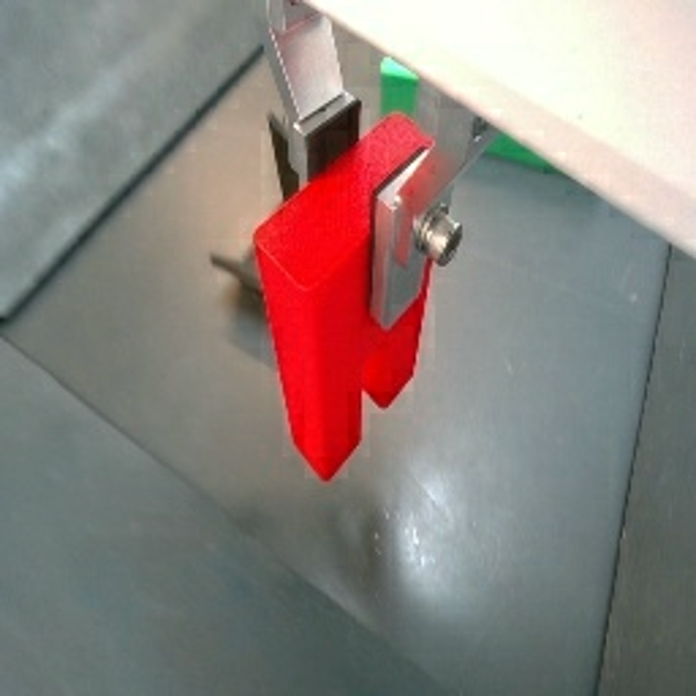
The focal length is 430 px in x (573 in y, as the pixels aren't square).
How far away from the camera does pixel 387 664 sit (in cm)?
22.5

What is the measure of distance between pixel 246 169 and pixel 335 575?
33.1 centimetres

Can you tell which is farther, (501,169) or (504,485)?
(501,169)

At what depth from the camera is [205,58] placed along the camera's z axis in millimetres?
520

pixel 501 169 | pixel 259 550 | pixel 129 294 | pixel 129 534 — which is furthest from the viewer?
pixel 501 169

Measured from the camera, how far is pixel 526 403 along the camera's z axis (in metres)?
0.305

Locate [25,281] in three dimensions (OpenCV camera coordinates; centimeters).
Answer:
(-30.0, -4.8, 40.1)

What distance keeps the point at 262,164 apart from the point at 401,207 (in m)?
0.380

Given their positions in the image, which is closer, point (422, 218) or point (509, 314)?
point (422, 218)

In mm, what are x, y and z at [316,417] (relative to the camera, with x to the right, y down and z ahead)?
(-9, 20, 162)

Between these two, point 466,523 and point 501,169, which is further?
point 501,169

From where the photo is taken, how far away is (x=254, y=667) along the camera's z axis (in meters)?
0.200

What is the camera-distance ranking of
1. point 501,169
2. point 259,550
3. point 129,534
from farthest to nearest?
point 501,169 > point 259,550 > point 129,534

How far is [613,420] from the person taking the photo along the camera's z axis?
0.962 ft

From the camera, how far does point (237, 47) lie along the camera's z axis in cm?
54.6

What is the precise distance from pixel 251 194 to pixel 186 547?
0.283 m

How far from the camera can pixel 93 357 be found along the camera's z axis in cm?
36.3

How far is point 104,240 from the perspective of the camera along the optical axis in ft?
1.409

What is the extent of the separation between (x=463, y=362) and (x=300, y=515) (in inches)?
5.85

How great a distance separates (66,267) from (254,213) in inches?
7.48

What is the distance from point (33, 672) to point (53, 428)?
0.155 meters

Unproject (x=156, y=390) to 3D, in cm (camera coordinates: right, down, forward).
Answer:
(-14.9, 2.6, 34.2)

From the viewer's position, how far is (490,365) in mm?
322
